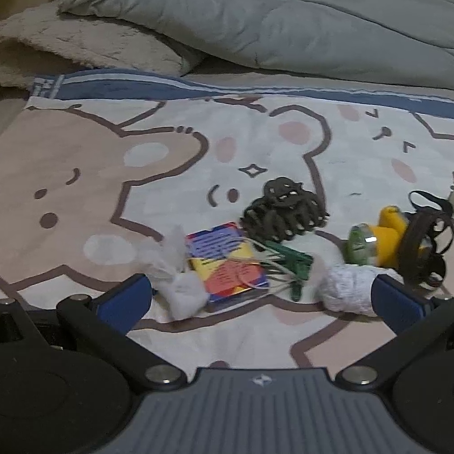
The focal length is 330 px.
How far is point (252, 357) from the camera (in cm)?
25.6
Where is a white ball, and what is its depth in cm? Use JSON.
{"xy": [348, 289], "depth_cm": 27.4}
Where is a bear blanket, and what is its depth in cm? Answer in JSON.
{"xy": [92, 158], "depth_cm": 42.4}
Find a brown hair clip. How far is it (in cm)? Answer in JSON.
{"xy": [285, 215], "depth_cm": 34.1}
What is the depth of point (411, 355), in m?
0.065
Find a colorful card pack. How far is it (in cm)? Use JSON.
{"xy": [228, 262], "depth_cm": 31.6}
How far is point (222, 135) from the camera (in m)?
0.467
